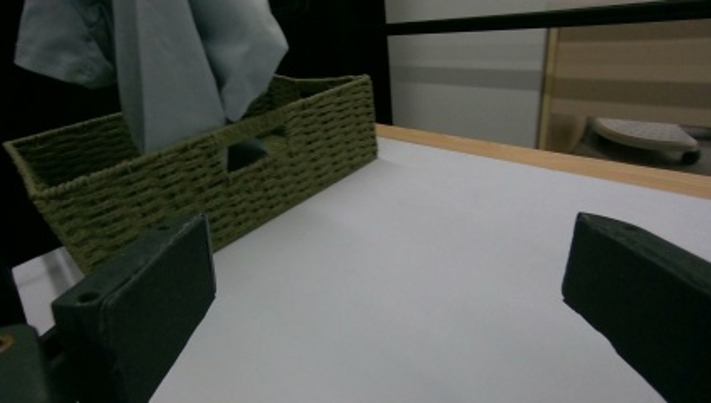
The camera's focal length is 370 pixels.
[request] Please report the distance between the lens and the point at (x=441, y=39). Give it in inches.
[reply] 62.5 inches
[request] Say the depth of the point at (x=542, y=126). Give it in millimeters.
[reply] 1481 millimeters
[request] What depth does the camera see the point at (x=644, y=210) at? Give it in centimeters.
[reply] 34.3 centimeters
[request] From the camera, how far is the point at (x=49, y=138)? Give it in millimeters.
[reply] 462 millimeters
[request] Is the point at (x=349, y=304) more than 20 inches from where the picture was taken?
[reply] no
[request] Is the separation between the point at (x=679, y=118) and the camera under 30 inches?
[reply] no
